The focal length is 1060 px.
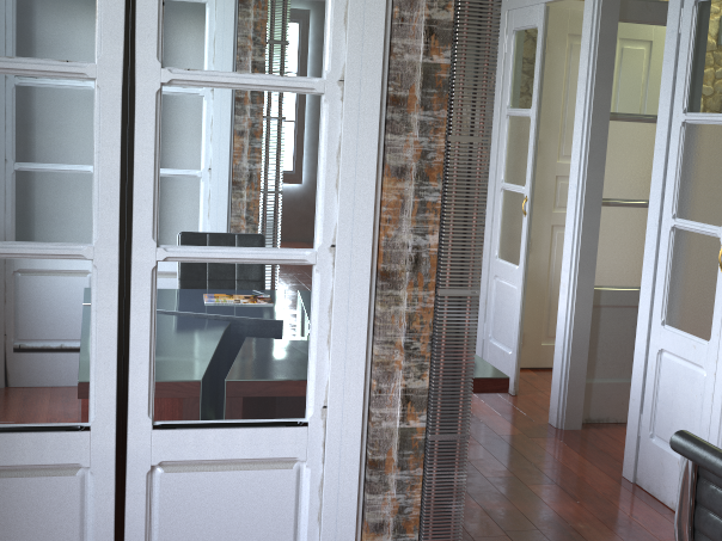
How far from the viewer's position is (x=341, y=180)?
268 centimetres

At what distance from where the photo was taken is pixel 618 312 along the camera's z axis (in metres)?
5.48

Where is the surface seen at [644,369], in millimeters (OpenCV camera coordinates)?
(1228, 429, 4544)

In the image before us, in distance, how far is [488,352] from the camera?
20.9 feet

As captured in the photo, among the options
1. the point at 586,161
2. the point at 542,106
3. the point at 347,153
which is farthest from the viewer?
the point at 542,106

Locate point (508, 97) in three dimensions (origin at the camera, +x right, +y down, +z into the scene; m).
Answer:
(0.86, -1.01, 6.17)

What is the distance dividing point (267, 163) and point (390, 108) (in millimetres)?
339

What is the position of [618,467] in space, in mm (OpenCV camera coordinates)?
(1184, 906, 4826)

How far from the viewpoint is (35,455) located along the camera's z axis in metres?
2.62

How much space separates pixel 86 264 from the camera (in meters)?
2.59

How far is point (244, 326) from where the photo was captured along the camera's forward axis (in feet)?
8.89

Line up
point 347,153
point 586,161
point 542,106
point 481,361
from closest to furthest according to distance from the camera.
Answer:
1. point 347,153
2. point 481,361
3. point 586,161
4. point 542,106

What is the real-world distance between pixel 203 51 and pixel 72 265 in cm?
61

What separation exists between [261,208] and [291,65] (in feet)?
1.19

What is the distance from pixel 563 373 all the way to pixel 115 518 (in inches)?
123

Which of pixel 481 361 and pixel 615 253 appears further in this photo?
pixel 615 253

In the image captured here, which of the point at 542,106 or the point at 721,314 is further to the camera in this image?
the point at 542,106

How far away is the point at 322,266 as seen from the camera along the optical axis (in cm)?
272

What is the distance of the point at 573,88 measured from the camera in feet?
21.1

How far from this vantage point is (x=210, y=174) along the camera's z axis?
2628mm

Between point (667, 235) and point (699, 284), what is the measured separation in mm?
302

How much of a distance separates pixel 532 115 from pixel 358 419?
340cm
